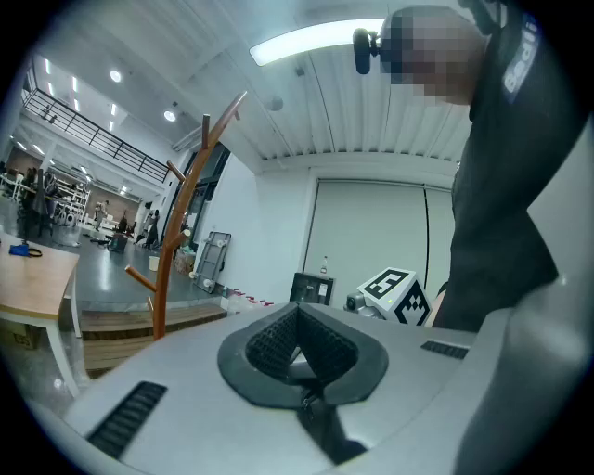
farther one between point x=389, y=194 and point x=222, y=272: point x=222, y=272
closest to lens, point x=406, y=186 or point x=264, y=168: point x=406, y=186
point x=222, y=272 / point x=264, y=168 distance (m): 2.11
sensor-to-point x=354, y=213 distance (m): 2.02
est. distance point x=230, y=301 to point x=354, y=213 (m): 2.43
point x=230, y=301 depth from viewpoint (m): 2.07
